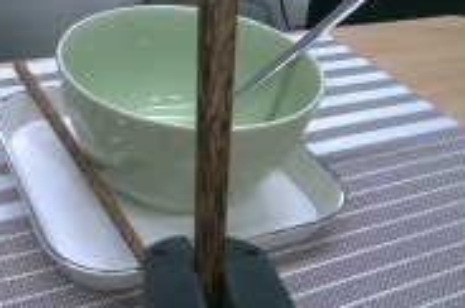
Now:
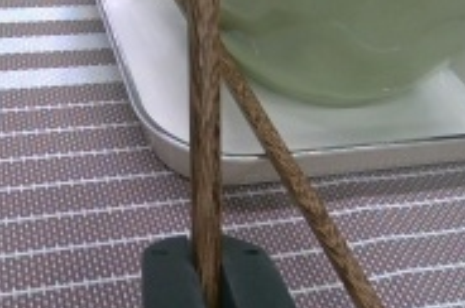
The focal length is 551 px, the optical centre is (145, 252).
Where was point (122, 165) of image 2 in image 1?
[39, 284]
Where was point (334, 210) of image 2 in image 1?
hidden
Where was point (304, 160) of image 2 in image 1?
hidden
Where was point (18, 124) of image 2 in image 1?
out of view
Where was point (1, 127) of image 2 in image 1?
out of view
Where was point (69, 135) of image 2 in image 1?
out of view
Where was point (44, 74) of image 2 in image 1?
out of view
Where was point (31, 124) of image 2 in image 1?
out of view
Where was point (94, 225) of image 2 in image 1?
out of view
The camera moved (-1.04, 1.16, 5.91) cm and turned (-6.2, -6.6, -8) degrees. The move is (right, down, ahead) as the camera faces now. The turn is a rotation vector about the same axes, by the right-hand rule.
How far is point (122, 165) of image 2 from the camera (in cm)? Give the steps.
Same point in image 1: (39, 284)
Lens distortion: small
Corrected for the turn = (39, 284) rotated by (6.2, 6.6, 8) degrees = (104, 214)
Parallax in y = 214 - 165 = 49 px
Pixels from centre = 214 - 252 = -38 px
Depth = (focal length * move down - pixels from centre * move ahead) / parallax = (551 * 1.16 - (-38) * 5.91) / 49 = (639.16 - (-224.58)) / 49 = 863.74 / 49 = 17.6 cm
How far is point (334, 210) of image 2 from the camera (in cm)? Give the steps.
Same point in image 1: hidden, so can't triangulate
Depth by eye: about 17.4 cm
